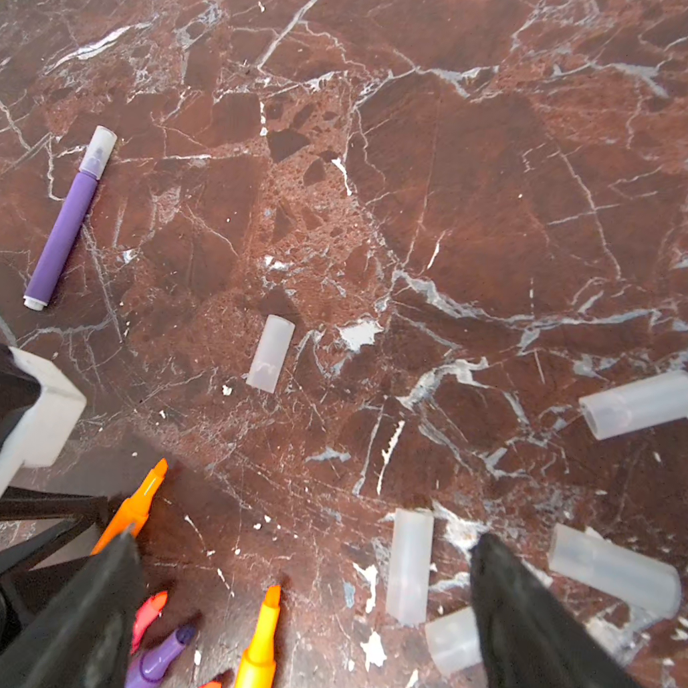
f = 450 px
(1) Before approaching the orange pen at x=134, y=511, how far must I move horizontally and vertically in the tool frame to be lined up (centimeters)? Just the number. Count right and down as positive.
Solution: -8.7, 10.9
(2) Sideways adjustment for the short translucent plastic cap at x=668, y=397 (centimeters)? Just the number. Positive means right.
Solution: 13.3
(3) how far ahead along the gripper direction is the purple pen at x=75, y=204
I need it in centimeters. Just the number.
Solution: 25.9
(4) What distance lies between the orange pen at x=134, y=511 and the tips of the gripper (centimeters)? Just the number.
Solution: 17.0
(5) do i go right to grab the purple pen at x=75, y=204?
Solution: Nope.
